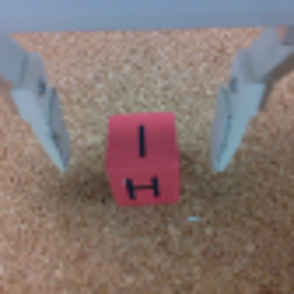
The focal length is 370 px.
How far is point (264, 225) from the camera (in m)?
0.19
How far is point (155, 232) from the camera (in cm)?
18.7
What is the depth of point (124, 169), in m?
0.17
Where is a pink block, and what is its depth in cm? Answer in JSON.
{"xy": [141, 159], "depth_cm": 17.1}
